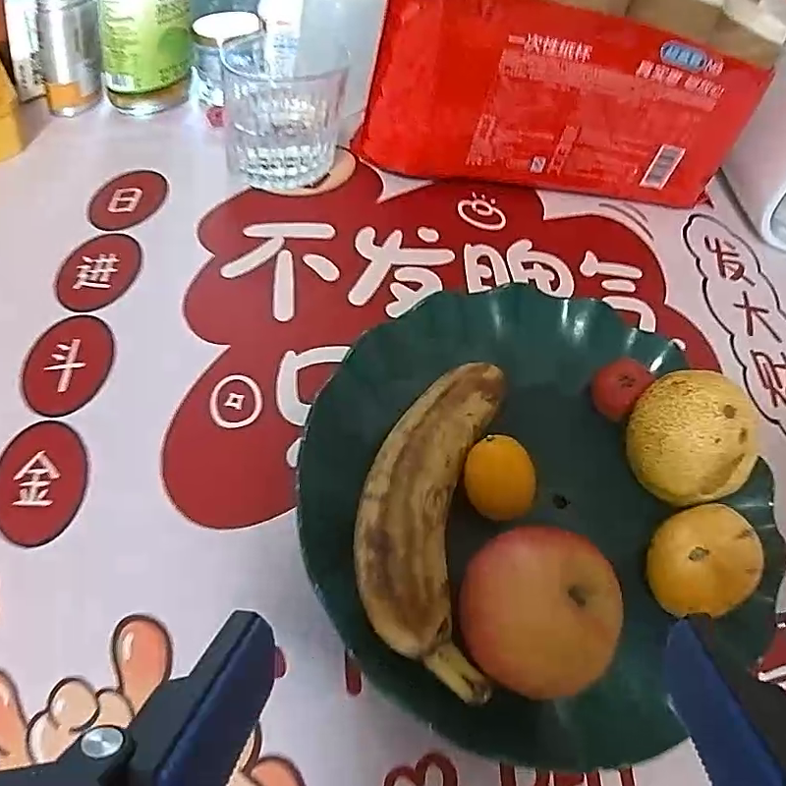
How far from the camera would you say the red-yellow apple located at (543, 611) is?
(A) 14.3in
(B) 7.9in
(B)
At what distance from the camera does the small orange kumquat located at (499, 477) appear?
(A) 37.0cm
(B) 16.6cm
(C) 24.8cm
(C)
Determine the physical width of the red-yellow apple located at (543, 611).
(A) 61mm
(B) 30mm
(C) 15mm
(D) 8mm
(A)
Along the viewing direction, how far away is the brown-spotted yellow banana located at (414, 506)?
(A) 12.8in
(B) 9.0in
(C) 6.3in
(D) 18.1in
(B)
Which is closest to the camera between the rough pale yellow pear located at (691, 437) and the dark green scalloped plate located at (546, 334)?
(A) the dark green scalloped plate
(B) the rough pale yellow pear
(B)
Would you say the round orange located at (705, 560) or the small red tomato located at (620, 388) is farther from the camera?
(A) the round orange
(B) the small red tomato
(B)
